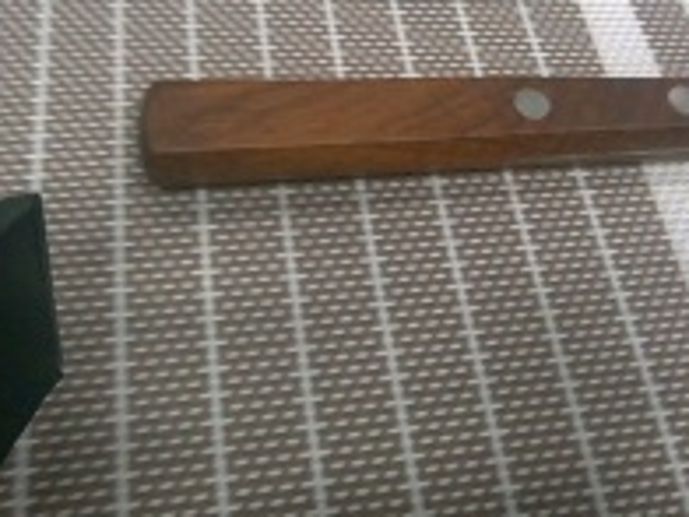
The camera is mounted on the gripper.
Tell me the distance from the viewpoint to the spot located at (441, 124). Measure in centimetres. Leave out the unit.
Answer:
12.3
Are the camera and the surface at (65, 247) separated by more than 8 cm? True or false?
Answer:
True.
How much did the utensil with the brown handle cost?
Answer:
Can't tell from the photo.
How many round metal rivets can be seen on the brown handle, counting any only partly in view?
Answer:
There are two rivets in view.
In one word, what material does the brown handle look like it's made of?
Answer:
Wood
